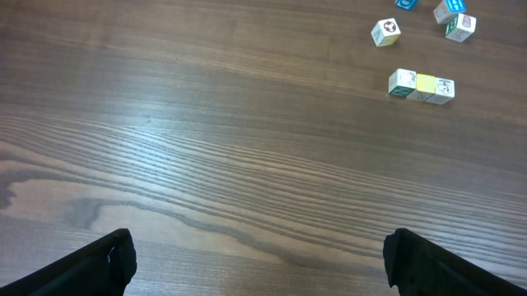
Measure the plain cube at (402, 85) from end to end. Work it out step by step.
Real span ≈ 4.1 cm
Edges: (402, 69), (402, 95)
Apparent span = 95 - 69 = 26 px
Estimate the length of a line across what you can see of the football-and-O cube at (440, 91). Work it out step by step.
Real span ≈ 3.8 cm
Edges: (439, 103), (443, 79)
Apparent span = sqrt((443 - 439)^2 + (103 - 79)^2) = 24 px
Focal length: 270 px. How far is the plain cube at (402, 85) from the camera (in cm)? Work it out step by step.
Distance = focal length * real span / apparent span = 270 * 4.1 / 26 = 42.6 cm
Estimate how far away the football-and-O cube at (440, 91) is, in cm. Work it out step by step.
Distance = focal length * real span / apparent span = 270 * 3.8 / 24 = 42.8 cm
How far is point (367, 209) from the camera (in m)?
0.385
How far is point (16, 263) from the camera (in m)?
0.346
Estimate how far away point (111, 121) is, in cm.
40.0
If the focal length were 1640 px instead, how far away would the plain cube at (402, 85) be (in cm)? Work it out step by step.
Distance = focal length * real span / apparent span = 1640 * 4.1 / 26 = 258.6 cm
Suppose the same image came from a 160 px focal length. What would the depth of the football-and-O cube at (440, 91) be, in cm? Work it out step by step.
Distance = focal length * real span / apparent span = 160 * 3.8 / 24 = 25.3 cm
